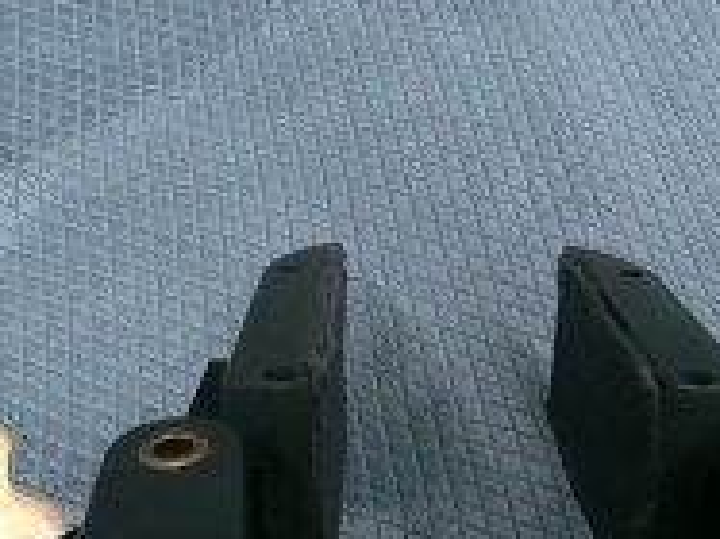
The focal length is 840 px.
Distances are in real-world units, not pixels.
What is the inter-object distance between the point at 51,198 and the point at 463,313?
0.207 ft

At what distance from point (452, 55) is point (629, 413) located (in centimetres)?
7.8

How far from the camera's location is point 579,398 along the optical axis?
87mm

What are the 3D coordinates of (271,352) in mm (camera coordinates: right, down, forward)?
(-8, 7, 74)

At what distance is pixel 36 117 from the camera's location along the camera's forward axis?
0.131m

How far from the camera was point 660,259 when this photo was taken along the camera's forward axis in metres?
0.119

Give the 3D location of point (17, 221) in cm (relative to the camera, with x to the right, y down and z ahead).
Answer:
(-5.0, -0.7, 12.3)

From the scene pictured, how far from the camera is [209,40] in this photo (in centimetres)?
13.7

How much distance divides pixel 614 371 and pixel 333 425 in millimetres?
27

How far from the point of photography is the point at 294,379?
7.1 centimetres

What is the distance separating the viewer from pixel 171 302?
4.26 inches

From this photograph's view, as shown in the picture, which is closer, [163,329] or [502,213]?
[163,329]

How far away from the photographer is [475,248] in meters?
0.120

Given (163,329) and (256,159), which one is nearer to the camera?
(163,329)

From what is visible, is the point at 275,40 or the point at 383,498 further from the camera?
the point at 275,40

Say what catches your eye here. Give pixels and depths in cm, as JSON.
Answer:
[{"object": "cloth", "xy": [533, 44], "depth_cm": 13.7}]

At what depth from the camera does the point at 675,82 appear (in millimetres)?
133

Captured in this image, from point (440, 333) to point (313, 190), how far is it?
34mm
